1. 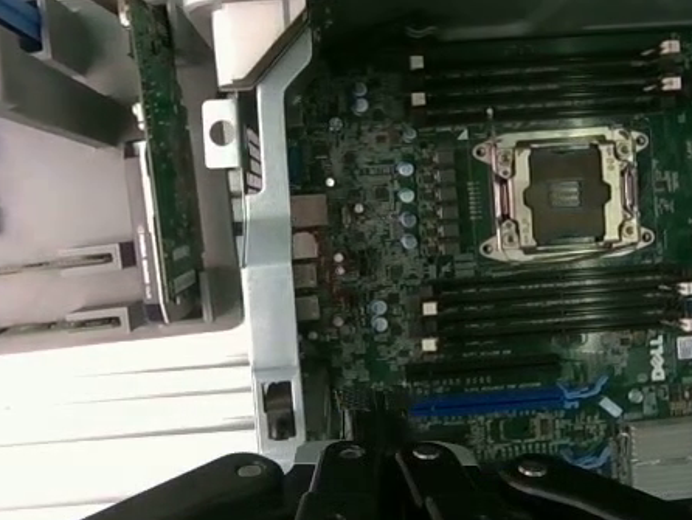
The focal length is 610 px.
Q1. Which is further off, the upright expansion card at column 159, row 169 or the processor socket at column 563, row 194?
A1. The processor socket

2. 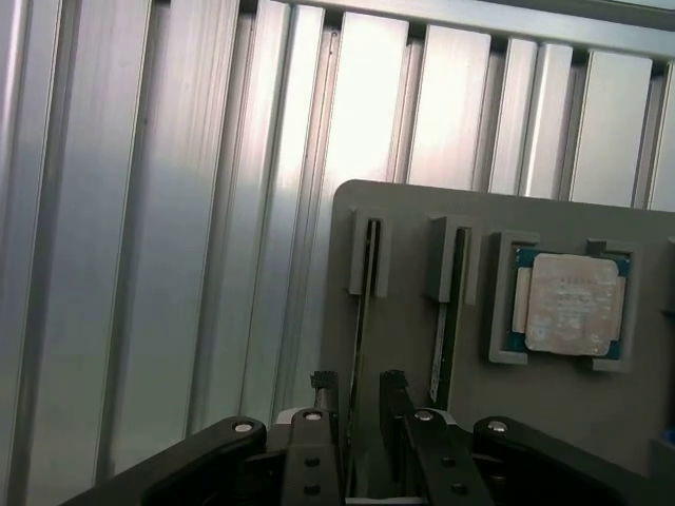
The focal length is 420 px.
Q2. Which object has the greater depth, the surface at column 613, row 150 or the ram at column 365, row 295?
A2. The surface at column 613, row 150

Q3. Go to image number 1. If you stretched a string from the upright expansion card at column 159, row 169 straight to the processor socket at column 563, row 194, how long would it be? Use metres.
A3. 0.224 meters

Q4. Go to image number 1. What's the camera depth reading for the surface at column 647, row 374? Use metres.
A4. 0.364 meters

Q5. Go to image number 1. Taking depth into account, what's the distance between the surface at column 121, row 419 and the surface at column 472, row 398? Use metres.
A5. 0.212 meters

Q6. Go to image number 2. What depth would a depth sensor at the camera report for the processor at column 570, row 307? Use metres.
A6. 0.179 meters

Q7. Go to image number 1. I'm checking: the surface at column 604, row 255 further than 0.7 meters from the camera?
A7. No

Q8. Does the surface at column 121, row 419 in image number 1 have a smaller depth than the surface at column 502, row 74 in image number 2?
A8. No

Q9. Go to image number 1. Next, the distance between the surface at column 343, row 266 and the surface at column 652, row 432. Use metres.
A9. 0.204 meters

